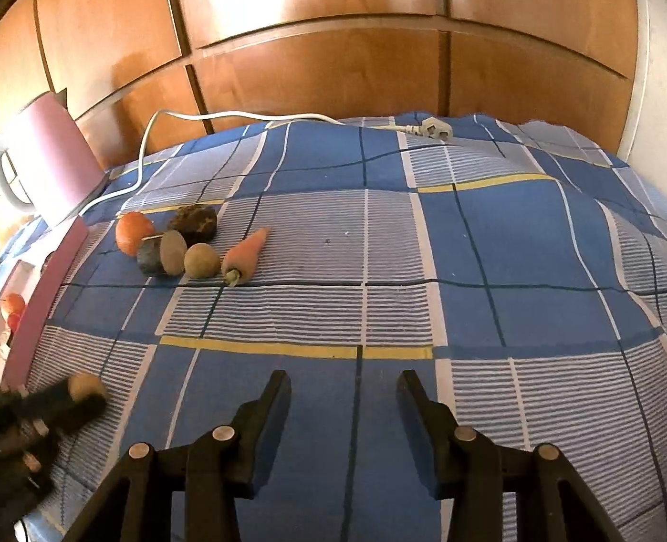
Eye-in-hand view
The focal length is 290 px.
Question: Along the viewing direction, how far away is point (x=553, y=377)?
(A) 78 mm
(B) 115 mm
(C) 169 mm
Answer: (B)

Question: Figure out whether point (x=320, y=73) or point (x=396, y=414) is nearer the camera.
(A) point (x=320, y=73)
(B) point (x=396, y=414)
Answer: (B)

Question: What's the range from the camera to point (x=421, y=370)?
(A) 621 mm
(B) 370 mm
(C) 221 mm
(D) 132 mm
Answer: (D)

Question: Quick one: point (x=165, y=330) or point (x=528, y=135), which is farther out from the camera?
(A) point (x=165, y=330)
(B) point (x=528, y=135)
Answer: (B)

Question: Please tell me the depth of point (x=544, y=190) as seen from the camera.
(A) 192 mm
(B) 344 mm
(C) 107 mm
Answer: (A)

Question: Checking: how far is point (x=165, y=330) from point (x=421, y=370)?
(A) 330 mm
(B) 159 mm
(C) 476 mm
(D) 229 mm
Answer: (B)

